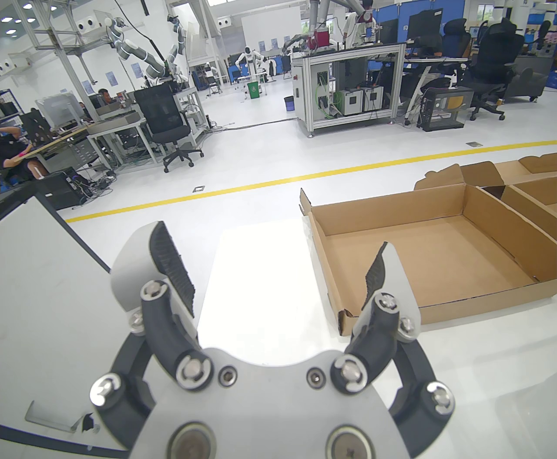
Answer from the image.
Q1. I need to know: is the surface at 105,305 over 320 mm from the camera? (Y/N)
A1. Y

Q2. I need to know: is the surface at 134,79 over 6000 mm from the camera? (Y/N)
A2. N

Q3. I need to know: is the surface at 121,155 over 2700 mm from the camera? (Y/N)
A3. Y

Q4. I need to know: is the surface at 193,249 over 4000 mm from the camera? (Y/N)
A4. N

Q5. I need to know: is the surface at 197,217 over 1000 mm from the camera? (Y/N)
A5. Y

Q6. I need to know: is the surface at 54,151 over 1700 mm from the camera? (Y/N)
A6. Y

